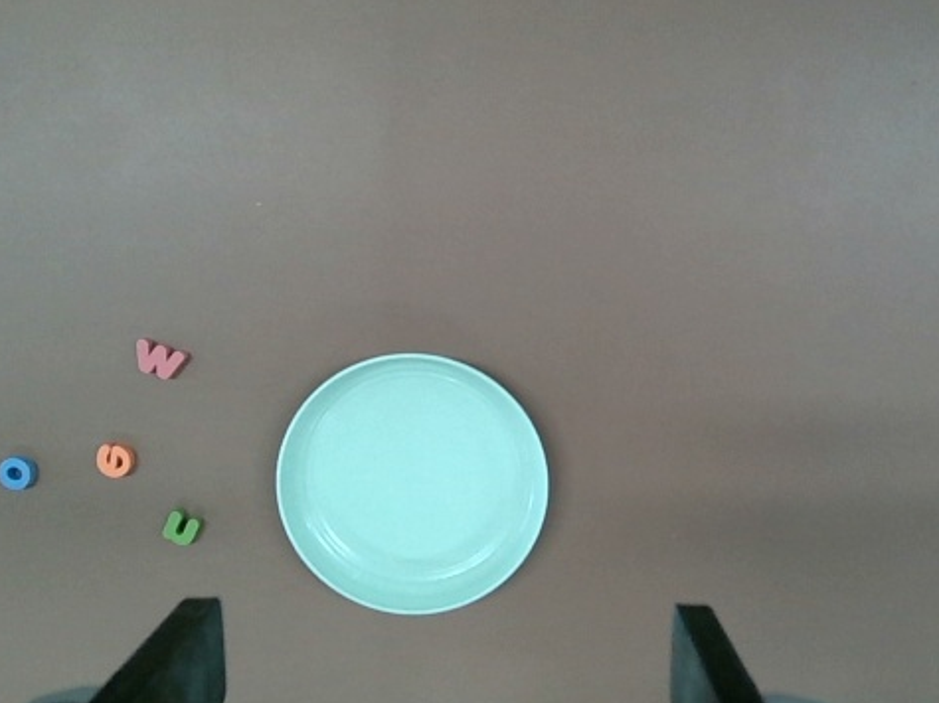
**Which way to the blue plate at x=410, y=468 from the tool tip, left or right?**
left

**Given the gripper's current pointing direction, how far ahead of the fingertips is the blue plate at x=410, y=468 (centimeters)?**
~40.7 cm

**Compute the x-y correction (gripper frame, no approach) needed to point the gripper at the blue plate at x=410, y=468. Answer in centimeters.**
left 5.7 cm and down 8.3 cm

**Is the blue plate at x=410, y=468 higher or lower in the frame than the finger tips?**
higher

